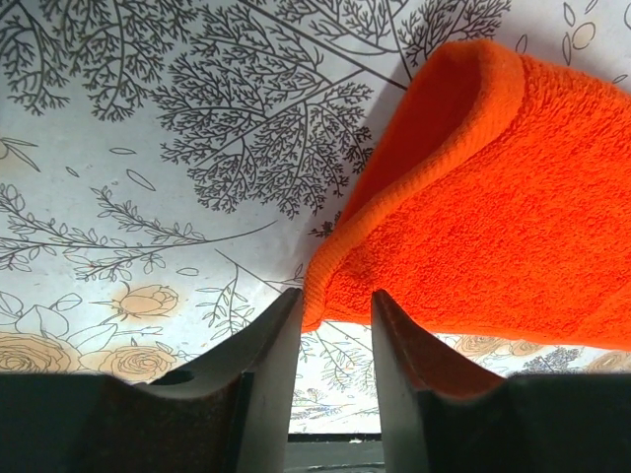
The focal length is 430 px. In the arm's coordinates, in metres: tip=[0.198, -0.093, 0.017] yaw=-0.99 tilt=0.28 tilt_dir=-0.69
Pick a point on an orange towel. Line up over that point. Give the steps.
Orange towel: at (548, 222)
Spot straight below the gripper: (331, 281)
Offset right in the image ≈ 0.089 m
Offset up in the image ≈ 0.006 m
Image right, in the arm's axes = (cos(yaw), sin(yaw)) = (cos(-0.99), sin(-0.99)) = (0.549, -0.836)
Image up, in the arm's axes = (-sin(yaw), cos(yaw)) = (0.836, 0.549)
Move = offset right × image right + offset up × image up = 0.089 × (0.549, -0.836) + 0.006 × (0.836, 0.549) = (0.054, -0.071) m
Goal = tip + move = (0.198, -0.093) + (0.054, -0.071) = (0.252, -0.164) m
Length of the move = √(0.054² + (-0.071)²) = 0.089 m
Lined up before moving (within 0.02 m)? 0.089 ≥ 0.02, so no
